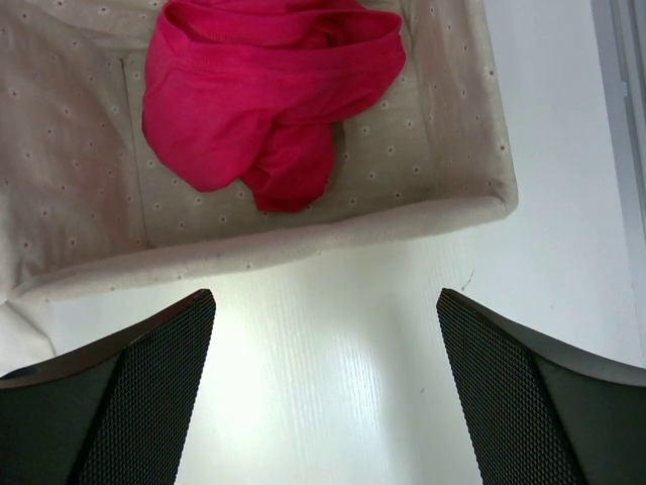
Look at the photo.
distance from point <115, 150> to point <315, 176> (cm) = 21.2
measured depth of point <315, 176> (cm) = 38.9
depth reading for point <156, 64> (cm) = 34.7
